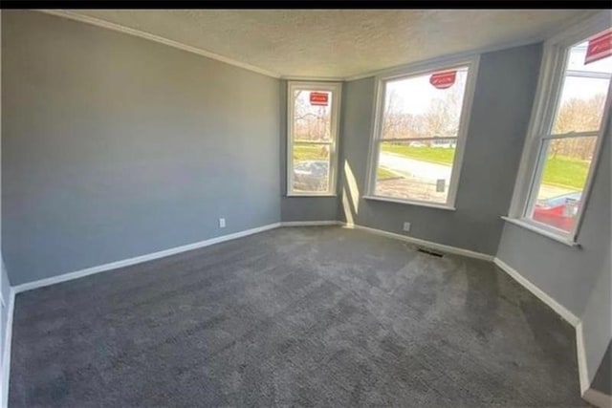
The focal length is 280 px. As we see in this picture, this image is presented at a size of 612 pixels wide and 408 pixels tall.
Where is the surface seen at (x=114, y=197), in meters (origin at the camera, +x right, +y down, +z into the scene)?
(-1.83, -0.06, 2.70)

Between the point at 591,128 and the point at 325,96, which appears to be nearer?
the point at 591,128

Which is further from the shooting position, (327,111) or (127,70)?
(327,111)

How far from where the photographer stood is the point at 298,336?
1.87 metres

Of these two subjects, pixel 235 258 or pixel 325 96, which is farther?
pixel 325 96

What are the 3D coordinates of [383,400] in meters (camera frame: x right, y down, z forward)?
(0.39, 0.99, 1.42)

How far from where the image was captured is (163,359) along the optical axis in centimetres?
165

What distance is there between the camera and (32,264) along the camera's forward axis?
7.77ft

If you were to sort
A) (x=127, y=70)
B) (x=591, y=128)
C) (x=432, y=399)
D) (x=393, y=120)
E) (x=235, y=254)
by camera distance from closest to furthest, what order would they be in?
(x=432, y=399) < (x=591, y=128) < (x=127, y=70) < (x=235, y=254) < (x=393, y=120)

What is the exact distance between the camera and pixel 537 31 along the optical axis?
1094 mm

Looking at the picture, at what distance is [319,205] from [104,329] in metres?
3.07

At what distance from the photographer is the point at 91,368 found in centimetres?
158

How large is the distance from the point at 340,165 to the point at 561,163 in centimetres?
252

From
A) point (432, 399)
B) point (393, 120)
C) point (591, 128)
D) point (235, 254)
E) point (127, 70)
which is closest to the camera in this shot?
point (432, 399)

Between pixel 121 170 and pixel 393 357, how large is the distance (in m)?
2.80

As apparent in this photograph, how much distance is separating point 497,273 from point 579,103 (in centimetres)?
165

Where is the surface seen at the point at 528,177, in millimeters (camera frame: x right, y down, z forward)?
(2181, -263, 2768)

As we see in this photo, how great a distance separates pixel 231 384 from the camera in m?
1.49

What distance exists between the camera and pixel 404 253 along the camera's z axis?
334cm

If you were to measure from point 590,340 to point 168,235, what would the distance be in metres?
3.57

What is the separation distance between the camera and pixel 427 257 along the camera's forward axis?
10.6ft

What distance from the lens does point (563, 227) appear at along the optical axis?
236 cm

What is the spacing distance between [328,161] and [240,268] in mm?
2214
